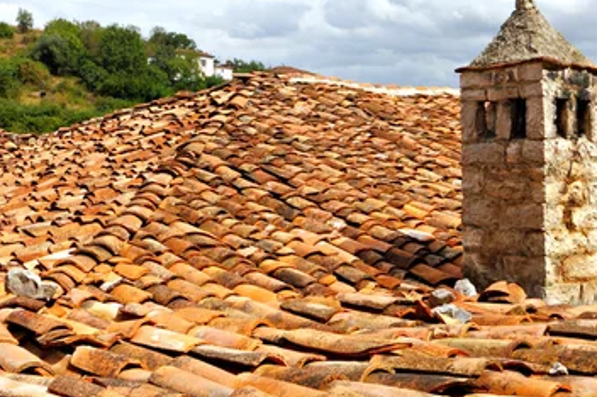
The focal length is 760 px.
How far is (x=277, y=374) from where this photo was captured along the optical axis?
12.4ft

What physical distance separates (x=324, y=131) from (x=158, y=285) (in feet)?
16.4

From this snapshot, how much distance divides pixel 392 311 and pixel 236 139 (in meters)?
5.07

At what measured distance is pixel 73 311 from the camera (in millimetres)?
5380

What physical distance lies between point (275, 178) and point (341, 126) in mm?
2635

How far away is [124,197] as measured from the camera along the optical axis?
8.39 m

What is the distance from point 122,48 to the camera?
52.4 m

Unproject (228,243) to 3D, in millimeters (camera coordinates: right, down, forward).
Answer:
(-646, 414, 7111)

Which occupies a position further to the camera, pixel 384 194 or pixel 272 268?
pixel 384 194

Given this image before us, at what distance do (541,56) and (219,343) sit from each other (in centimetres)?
326

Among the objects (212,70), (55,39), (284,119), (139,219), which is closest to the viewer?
(139,219)

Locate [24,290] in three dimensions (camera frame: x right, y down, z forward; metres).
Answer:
(-2.03, 0.69, 5.82)

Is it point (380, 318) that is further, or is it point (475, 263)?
point (475, 263)

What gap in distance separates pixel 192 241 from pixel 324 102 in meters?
5.46

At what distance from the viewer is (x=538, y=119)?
227 inches

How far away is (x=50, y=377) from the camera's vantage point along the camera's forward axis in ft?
13.3

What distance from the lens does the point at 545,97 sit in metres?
5.76

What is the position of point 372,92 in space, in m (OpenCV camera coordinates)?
(1.28, -1.84, 13.17)

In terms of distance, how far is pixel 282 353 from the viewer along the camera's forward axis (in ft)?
13.5

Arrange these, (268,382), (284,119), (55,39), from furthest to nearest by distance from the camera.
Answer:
(55,39) > (284,119) > (268,382)

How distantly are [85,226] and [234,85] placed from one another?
5.31m

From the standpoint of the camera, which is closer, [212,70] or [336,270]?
[336,270]

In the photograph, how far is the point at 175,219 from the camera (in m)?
7.68
